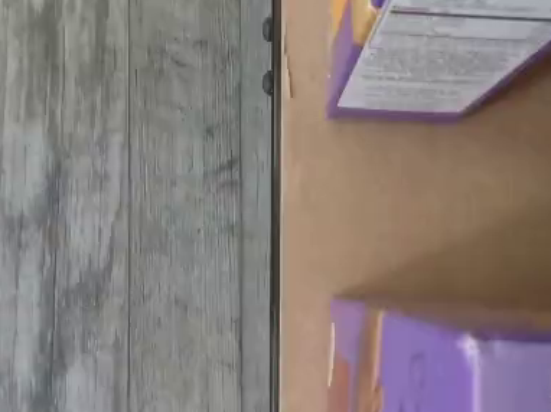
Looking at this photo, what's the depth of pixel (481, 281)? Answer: 305 mm.
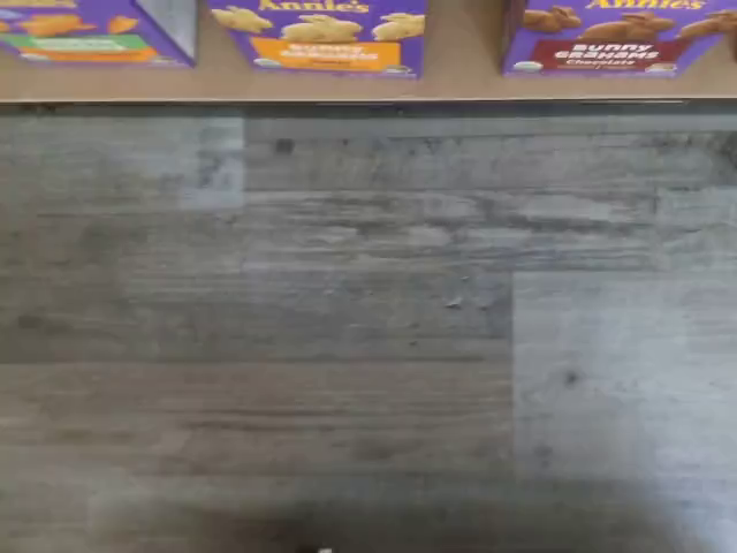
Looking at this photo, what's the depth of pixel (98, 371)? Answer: 641 mm.
